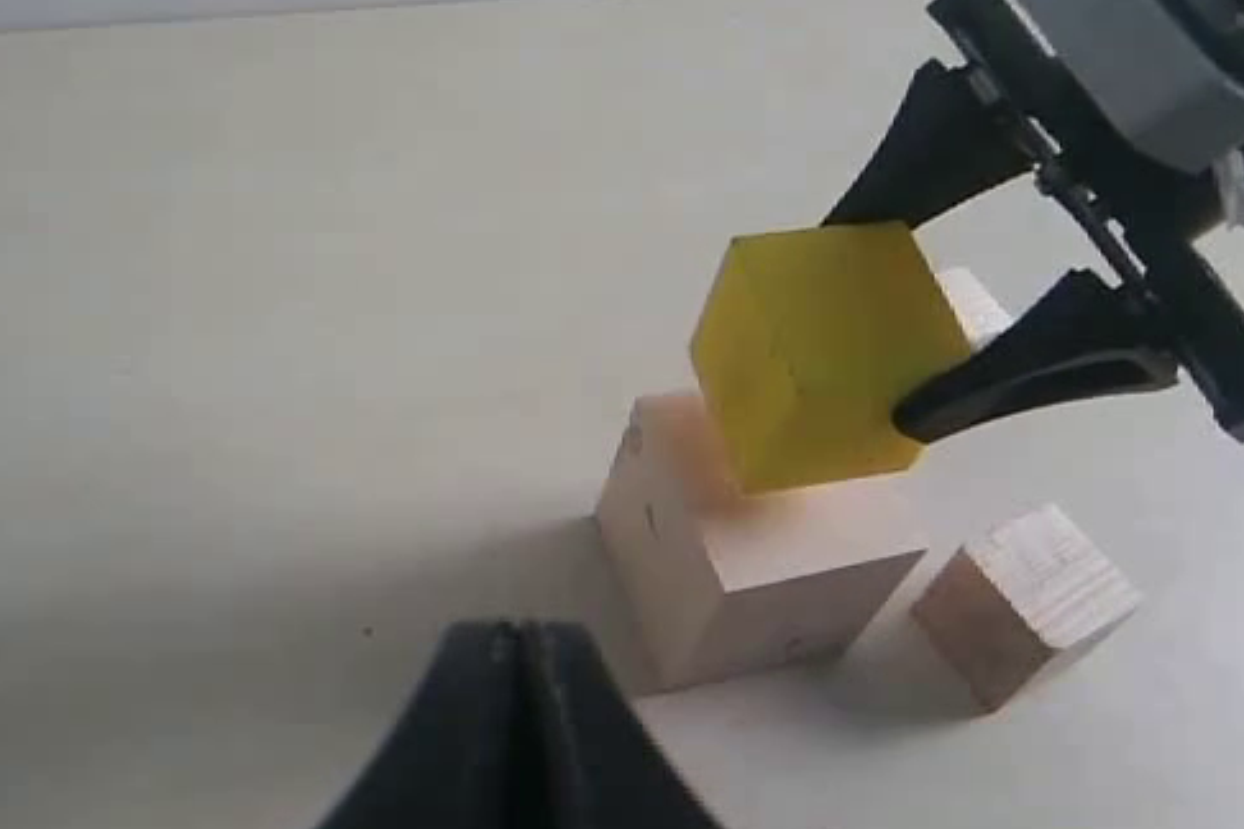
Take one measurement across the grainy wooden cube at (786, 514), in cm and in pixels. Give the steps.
Real size ≈ 11.1 cm
Edges: (611, 554), (898, 489)
Apparent size = √((898 − 611)² + (554 − 489)²) = 294 px
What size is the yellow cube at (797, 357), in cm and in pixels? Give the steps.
Real size ≈ 8.1 cm
Edges: (697, 373), (960, 332)
Apparent size = √((960 − 697)² + (373 − 332)²) = 266 px
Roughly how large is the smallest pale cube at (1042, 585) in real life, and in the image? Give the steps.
Real size ≈ 6.8 cm
Edges: (948, 659), (1094, 546)
Apparent size = √((1094 − 948)² + (659 − 546)²) = 185 px
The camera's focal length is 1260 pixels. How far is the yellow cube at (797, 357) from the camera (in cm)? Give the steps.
Distance = focal length × real size / apparent size = 1260 × 8.1 / 266 = 38.4 cm
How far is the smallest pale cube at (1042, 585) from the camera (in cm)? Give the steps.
Distance = focal length × real size / apparent size = 1260 × 6.8 / 185 = 46.3 cm
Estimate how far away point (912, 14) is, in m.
0.764
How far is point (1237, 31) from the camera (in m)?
0.274
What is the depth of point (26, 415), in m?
0.497
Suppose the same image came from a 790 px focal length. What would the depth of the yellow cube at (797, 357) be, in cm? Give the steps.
Distance = focal length × real size / apparent size = 790 × 8.1 / 266 = 24.1 cm
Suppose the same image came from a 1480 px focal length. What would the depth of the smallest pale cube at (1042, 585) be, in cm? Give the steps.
Distance = focal length × real size / apparent size = 1480 × 6.8 / 185 = 54.4 cm
